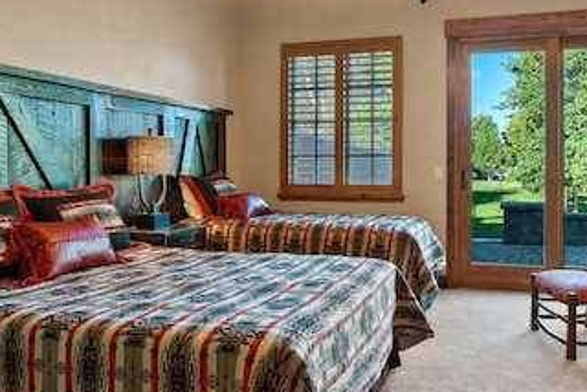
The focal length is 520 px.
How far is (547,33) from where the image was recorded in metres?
4.46

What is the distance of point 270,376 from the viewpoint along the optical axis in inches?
64.3

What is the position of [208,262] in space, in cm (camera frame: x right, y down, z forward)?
(-45, 36, 299)

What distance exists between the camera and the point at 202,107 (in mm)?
4978

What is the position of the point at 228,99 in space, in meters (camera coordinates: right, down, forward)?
(-0.65, -1.03, 5.54)

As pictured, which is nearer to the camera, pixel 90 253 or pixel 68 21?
pixel 90 253

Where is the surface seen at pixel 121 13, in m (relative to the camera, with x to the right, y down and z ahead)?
(-1.28, -1.41, 4.10)

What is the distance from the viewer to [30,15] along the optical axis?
342 centimetres

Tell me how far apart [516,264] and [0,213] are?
163 inches

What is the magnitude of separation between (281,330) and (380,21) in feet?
13.5

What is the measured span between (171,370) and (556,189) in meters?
4.05

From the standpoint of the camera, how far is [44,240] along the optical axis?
8.99 ft

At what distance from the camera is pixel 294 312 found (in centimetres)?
196

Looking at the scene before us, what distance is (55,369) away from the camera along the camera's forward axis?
1.93 metres

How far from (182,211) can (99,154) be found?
1.08m

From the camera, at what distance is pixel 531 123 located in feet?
15.2

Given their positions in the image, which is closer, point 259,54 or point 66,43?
point 66,43

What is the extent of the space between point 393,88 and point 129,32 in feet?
8.04

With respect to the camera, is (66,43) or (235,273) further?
(66,43)

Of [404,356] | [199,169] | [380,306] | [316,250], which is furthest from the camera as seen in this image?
[199,169]

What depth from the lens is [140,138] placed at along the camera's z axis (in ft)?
12.8

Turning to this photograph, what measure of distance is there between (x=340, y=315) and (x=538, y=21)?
3.80 meters

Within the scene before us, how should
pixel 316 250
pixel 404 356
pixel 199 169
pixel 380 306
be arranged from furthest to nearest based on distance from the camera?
pixel 199 169, pixel 316 250, pixel 404 356, pixel 380 306
